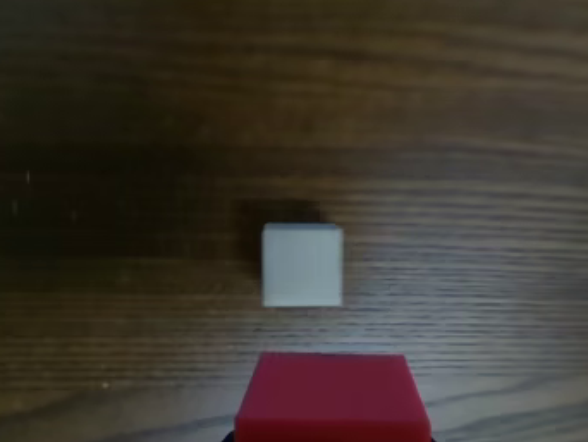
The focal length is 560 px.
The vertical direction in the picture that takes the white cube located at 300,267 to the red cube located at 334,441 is down.
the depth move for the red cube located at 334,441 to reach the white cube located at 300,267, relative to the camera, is farther
